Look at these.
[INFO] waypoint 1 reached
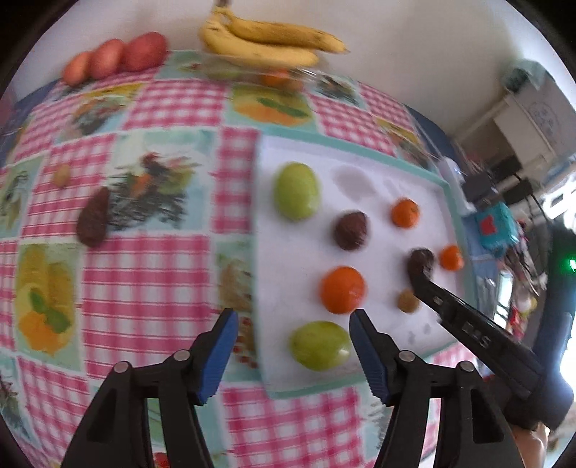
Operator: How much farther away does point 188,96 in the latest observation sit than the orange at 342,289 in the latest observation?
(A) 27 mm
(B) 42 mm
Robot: (B)
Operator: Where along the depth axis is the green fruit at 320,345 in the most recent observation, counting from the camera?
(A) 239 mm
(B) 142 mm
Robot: (B)
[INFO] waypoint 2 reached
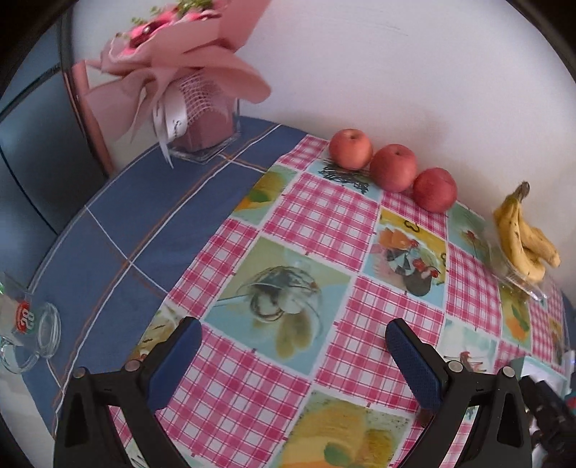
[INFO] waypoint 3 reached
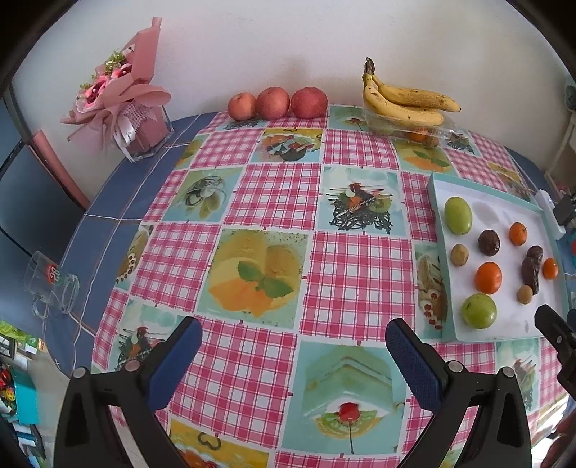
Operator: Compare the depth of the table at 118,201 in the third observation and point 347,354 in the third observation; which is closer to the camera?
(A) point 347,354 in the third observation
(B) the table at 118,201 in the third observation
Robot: (A)
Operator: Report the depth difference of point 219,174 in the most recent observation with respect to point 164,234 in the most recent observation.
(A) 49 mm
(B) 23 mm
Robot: (A)
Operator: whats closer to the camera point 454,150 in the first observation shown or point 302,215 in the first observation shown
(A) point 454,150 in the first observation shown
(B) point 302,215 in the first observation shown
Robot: (B)
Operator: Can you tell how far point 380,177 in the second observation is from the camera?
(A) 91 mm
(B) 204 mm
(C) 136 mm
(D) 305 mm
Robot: (D)
